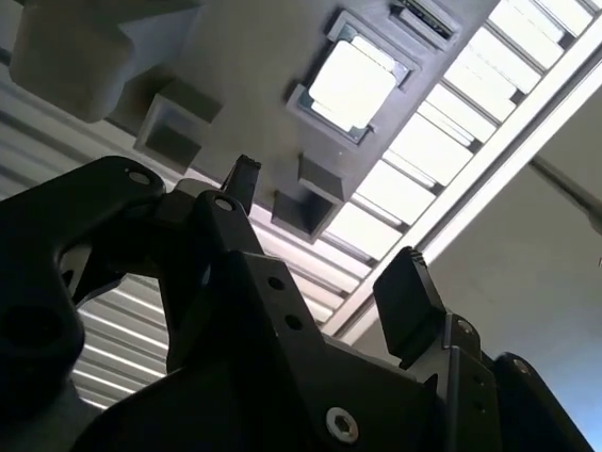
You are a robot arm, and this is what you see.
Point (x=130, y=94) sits 27.2 cm from the camera.
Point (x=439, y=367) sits 9.6 cm from the camera.
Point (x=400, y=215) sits 32.1 cm from the camera.
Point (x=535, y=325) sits 149.9 cm from the camera.
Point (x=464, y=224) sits 32.2 cm from the camera.
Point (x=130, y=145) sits 29.6 cm from the camera.
